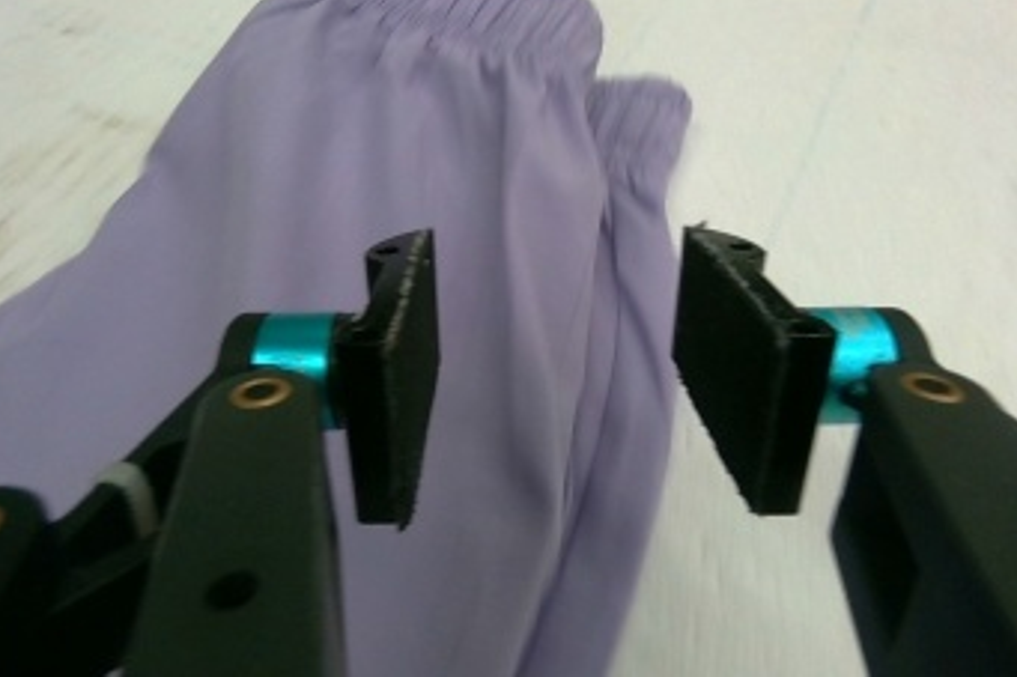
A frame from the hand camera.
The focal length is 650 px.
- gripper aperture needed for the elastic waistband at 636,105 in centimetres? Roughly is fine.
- ~3 cm
